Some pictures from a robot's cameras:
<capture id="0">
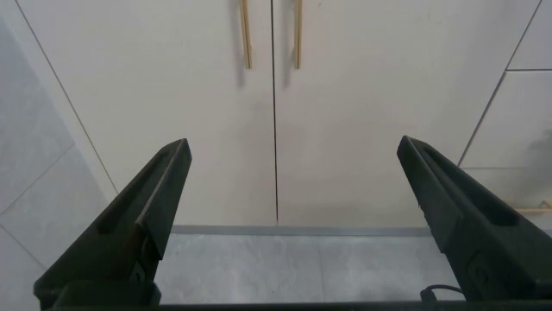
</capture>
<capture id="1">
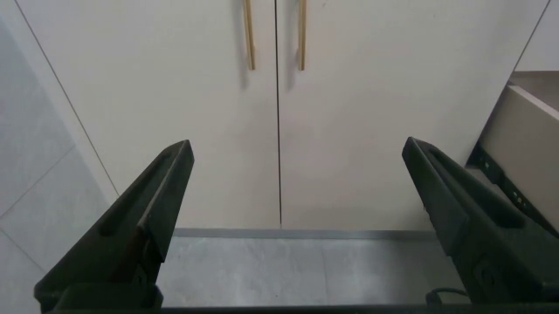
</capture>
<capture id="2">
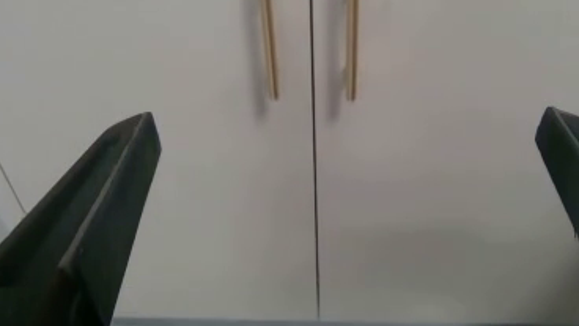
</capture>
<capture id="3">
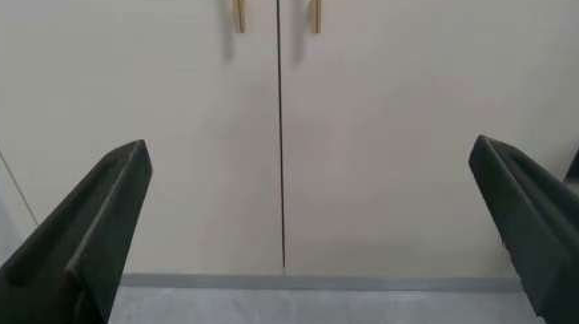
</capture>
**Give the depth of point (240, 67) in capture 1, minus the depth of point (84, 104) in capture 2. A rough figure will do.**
-10 cm.

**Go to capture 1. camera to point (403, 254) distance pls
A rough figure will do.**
Around 82 cm.

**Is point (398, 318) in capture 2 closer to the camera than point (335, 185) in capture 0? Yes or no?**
No.

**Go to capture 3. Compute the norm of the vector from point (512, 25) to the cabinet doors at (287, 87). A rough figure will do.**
Around 26 cm.

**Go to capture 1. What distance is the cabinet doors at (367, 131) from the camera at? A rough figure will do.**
Around 57 cm.

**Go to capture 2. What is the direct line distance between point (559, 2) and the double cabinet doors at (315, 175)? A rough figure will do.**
Around 33 cm.

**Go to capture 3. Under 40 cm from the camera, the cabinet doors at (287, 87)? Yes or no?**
No.

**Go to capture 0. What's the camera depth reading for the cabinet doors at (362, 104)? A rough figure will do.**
Around 53 cm.

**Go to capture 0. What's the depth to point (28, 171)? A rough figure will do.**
Around 51 cm.

